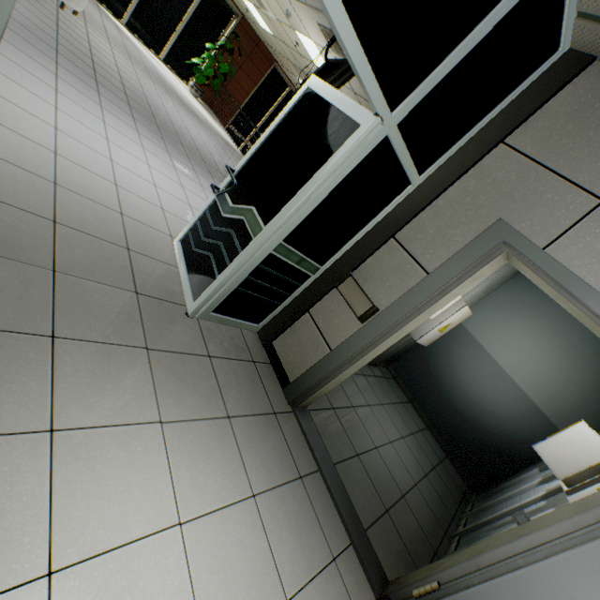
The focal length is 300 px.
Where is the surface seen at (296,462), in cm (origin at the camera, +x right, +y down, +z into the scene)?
(-2, 123, 226)

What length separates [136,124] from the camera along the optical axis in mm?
4621

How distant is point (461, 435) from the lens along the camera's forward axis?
503 cm

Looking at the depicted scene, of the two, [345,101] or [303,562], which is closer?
[303,562]

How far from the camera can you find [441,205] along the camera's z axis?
236cm

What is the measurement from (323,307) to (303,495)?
4.79 feet

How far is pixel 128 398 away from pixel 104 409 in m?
0.14

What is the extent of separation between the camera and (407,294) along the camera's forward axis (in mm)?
2309

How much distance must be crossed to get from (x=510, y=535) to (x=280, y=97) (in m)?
16.6

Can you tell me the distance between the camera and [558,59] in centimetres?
211

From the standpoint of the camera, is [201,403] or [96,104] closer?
[201,403]

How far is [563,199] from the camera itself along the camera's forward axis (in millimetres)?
1919

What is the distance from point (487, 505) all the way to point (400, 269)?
331 cm

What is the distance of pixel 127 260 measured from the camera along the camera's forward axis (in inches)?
93.4

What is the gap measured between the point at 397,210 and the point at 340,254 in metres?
0.60

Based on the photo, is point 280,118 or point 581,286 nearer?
point 581,286

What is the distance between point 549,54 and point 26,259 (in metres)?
3.65

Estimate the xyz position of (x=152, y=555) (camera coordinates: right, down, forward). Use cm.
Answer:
(-61, 106, 125)

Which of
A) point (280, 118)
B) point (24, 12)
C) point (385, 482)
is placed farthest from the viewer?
point (24, 12)

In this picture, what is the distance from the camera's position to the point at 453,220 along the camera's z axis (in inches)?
89.7

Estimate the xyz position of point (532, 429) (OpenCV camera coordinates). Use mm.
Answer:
(3525, 1965, 4539)

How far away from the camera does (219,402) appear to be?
6.85ft

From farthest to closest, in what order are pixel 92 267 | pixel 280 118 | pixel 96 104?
pixel 96 104 → pixel 280 118 → pixel 92 267
